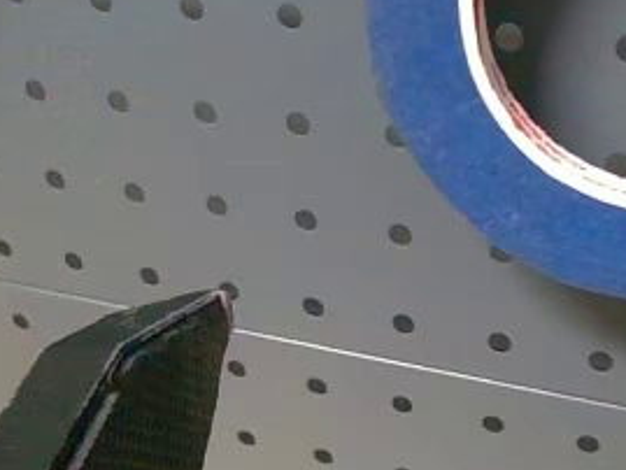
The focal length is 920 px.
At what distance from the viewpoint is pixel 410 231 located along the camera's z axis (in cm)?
21.4

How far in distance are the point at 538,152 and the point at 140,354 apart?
0.102 metres

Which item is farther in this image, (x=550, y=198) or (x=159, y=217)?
(x=159, y=217)

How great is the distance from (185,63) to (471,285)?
0.084 m

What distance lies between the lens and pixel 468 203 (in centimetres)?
17.2

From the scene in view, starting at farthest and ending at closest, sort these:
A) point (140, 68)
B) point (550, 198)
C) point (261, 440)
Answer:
1. point (261, 440)
2. point (140, 68)
3. point (550, 198)

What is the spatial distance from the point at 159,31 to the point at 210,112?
0.070 feet

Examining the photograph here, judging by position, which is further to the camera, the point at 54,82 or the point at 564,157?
the point at 54,82

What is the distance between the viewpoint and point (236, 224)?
0.235 metres

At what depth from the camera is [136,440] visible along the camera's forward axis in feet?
0.256

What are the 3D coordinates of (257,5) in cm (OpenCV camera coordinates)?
(-1.1, -4.9, 20.3)

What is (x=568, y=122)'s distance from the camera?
0.586ft

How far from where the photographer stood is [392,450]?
9.89 inches

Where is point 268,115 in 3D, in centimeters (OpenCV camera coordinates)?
(-0.9, -2.7, 21.5)

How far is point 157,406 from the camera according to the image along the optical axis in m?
0.083

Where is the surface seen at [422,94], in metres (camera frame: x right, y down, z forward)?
(0.020, -0.026, 0.167)

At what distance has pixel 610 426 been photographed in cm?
21.6

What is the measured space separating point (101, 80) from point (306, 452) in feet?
0.381

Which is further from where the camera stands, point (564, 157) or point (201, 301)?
point (564, 157)

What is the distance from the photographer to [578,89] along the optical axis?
6.93 inches

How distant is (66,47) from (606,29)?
130 mm

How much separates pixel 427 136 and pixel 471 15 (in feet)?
0.078

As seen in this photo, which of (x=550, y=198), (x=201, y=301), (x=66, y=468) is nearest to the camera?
(x=66, y=468)
